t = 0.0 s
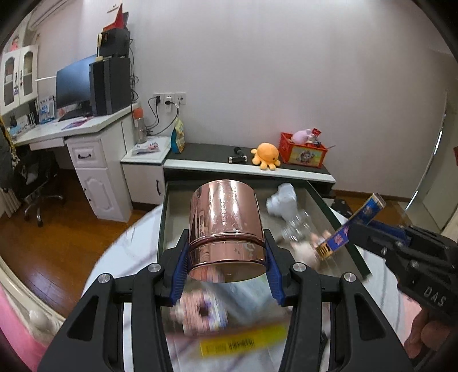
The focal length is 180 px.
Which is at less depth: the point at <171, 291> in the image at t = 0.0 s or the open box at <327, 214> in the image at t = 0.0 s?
point at <171, 291> in the image at t = 0.0 s

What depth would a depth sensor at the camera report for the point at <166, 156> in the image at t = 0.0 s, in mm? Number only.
1085

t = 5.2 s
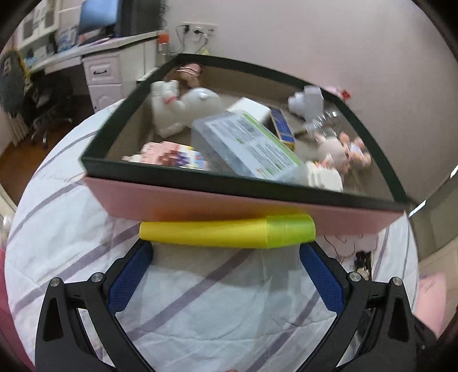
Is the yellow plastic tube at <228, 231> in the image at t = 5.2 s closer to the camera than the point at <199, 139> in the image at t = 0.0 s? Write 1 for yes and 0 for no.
1

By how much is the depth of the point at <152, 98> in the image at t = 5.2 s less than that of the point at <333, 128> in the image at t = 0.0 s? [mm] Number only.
1093

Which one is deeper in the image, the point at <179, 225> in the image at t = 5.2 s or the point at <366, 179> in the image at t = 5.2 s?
point at <366, 179> in the image at t = 5.2 s

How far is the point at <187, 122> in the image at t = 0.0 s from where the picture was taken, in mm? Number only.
1220

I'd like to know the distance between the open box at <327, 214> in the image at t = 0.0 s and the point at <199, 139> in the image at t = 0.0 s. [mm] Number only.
1171

